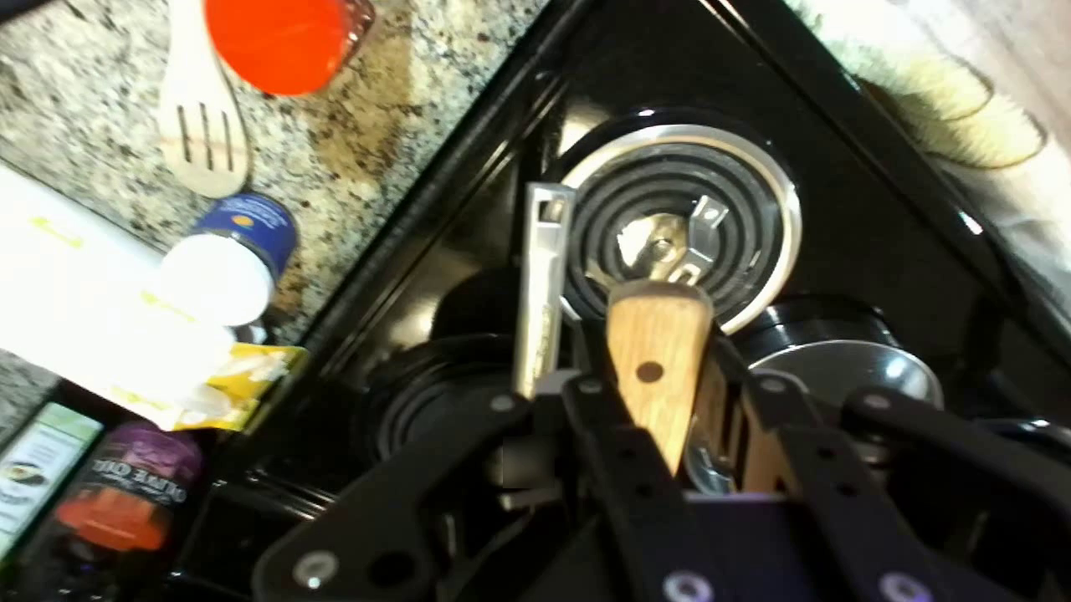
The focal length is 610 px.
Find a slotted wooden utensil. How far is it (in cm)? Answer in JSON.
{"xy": [202, 132], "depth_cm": 42.1}
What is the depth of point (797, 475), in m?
0.095
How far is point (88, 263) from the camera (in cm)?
43.8
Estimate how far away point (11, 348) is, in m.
0.458
